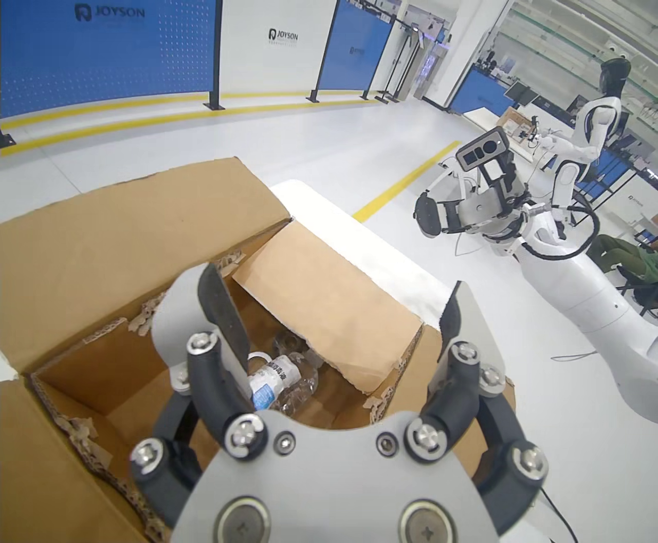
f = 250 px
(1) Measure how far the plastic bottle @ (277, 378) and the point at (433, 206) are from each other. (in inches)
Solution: 12.4 inches
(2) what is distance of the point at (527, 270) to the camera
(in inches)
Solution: 15.6 inches
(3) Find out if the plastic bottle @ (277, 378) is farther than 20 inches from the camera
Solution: No
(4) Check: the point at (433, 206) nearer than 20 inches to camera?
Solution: Yes
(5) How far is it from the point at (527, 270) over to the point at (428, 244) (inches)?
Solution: 63.2 inches
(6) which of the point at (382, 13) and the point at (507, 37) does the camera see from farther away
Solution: The point at (507, 37)
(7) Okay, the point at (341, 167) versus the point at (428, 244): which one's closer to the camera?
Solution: The point at (428, 244)
